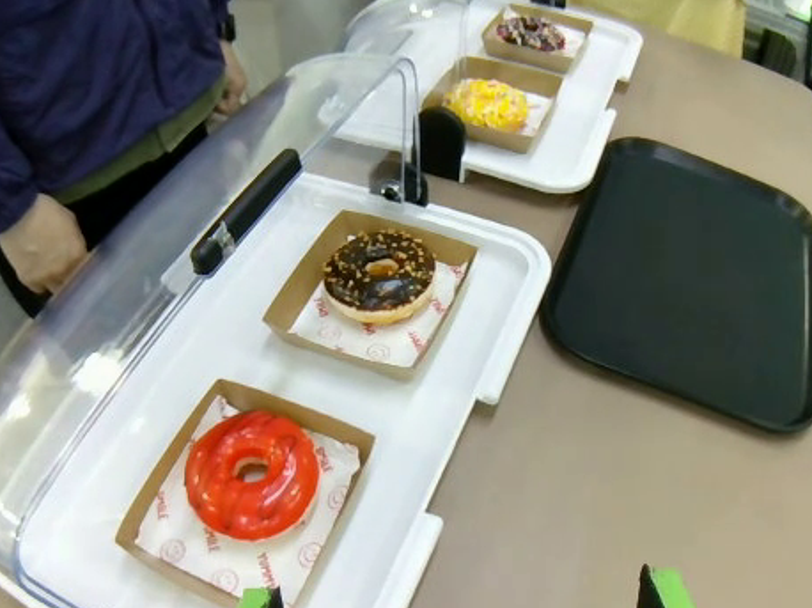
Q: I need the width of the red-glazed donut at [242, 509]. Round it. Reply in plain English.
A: To grasp the red-glazed donut at [242, 509], the gripper must open about 9 cm.
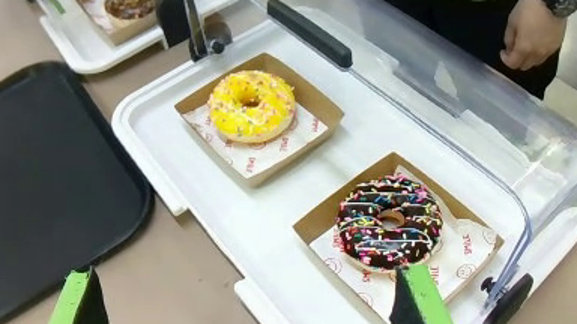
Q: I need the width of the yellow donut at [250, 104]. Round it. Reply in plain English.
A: To grasp the yellow donut at [250, 104], the gripper must open about 9 cm.
